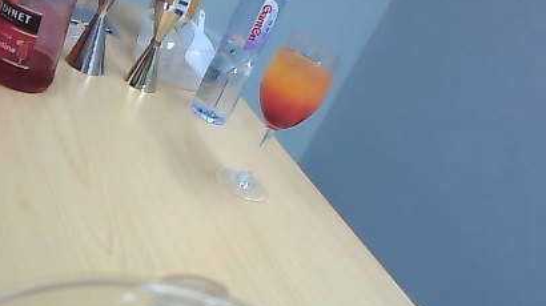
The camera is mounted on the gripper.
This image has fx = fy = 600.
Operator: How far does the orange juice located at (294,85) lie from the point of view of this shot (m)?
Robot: 0.71
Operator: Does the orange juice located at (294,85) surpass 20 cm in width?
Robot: No.
